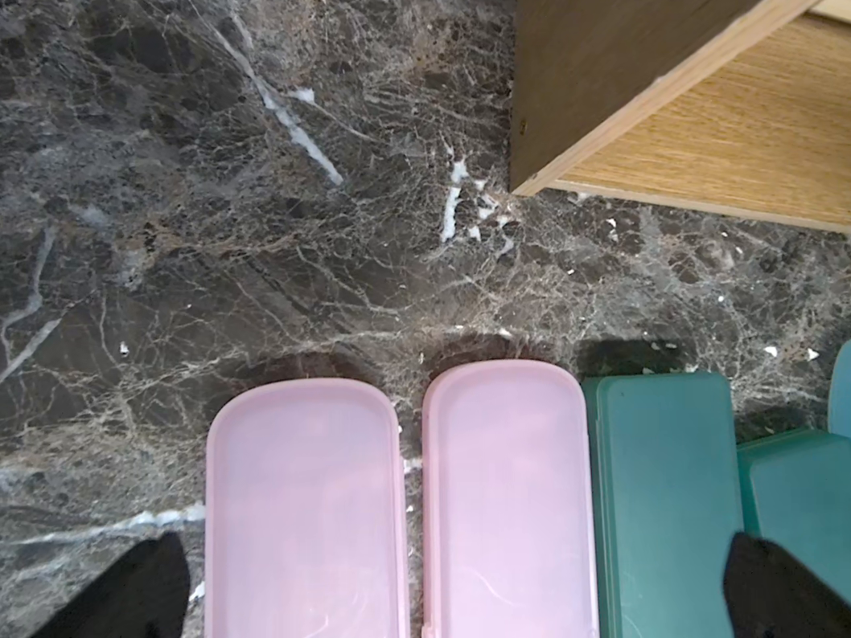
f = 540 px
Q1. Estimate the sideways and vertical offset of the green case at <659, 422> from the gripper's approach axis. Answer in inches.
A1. 3.5 in right, then 3.4 in down.

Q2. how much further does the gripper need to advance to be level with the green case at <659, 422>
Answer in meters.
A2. 0.128 m.

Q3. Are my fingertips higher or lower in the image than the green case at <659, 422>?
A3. Lower.

